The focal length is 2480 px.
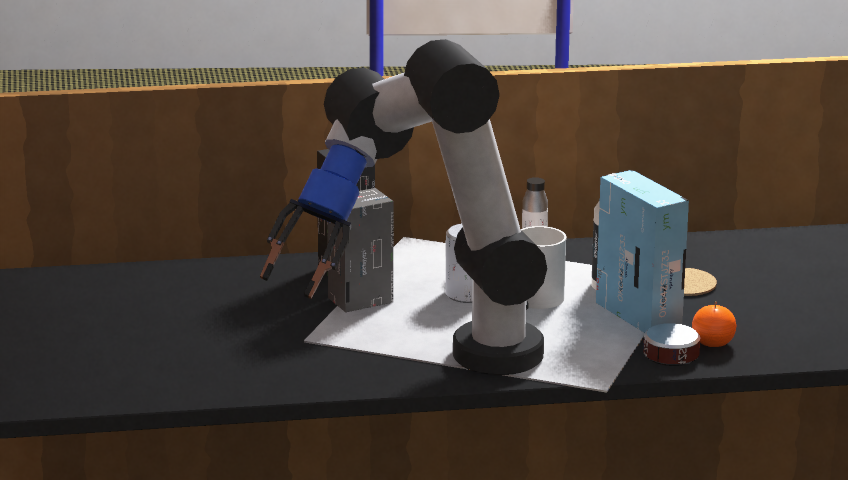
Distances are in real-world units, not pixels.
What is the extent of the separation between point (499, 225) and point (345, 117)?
27.5cm

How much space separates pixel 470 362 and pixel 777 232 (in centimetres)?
76.8

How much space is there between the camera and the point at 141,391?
3.651 meters

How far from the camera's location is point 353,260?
387.7cm

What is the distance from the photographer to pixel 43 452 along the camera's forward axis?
4.371 m

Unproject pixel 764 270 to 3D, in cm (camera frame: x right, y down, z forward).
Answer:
(55.9, 5.0, 407.7)

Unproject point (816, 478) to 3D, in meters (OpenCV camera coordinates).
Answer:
(0.733, 0.445, 4.636)

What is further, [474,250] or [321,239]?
[321,239]

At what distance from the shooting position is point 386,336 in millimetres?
3825

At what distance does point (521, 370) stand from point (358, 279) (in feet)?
1.111

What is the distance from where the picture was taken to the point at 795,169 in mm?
4380

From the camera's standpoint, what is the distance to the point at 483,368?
12.138 feet

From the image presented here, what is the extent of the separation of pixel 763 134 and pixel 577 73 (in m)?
0.360

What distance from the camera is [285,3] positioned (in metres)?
6.918

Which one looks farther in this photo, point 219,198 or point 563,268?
point 219,198

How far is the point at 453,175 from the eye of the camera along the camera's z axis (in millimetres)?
3604

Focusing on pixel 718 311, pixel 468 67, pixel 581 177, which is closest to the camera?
pixel 468 67
